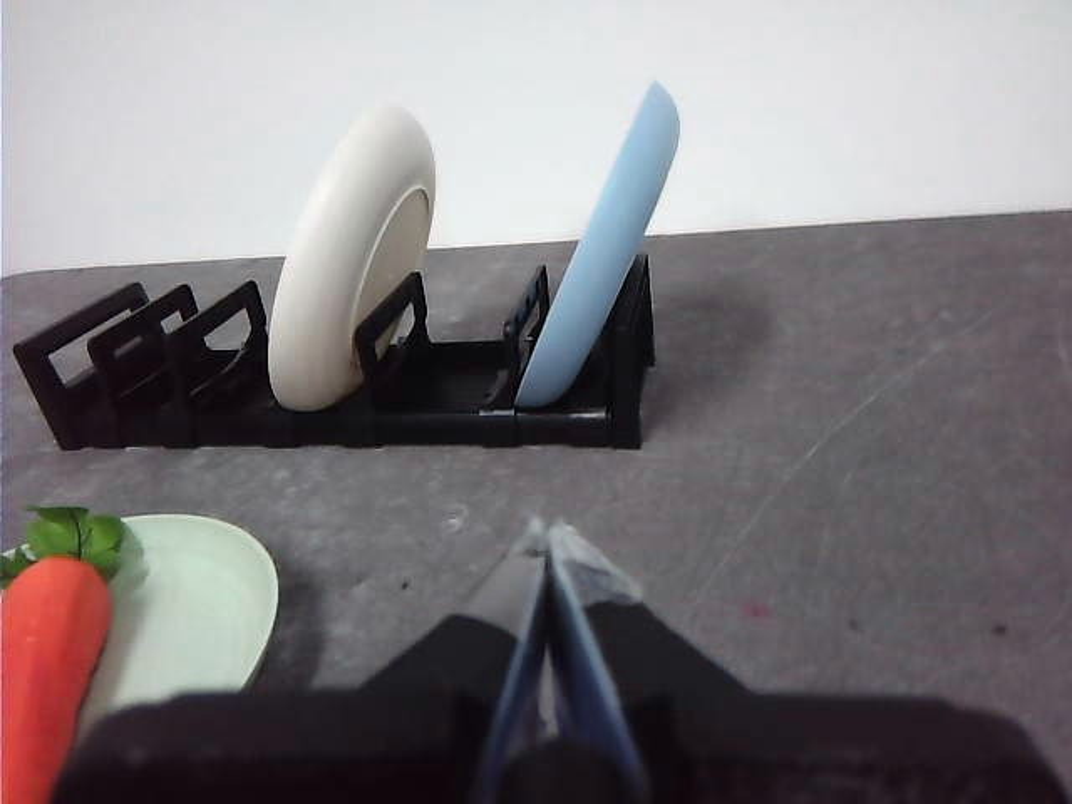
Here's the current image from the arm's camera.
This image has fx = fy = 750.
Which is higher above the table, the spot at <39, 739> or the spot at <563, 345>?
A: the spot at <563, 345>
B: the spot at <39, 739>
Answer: A
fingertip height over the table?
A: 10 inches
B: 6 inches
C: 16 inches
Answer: B
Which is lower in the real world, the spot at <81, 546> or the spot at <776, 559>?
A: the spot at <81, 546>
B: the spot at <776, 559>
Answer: B
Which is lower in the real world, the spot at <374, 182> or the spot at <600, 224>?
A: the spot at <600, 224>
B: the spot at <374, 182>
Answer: A
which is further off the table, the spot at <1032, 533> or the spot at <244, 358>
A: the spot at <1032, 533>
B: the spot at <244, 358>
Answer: B
